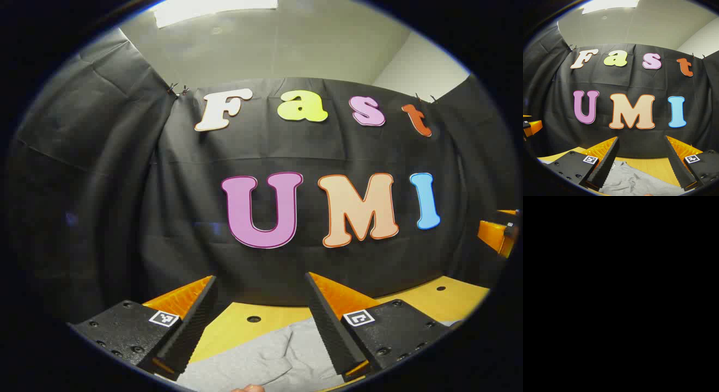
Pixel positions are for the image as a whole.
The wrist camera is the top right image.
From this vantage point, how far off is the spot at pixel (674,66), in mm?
773 mm

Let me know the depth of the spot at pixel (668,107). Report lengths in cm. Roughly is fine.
65 cm

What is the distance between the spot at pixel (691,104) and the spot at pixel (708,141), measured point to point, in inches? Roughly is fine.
21 in

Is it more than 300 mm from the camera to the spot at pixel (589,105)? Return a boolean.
True

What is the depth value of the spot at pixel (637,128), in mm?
634 mm

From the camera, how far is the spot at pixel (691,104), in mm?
619 mm

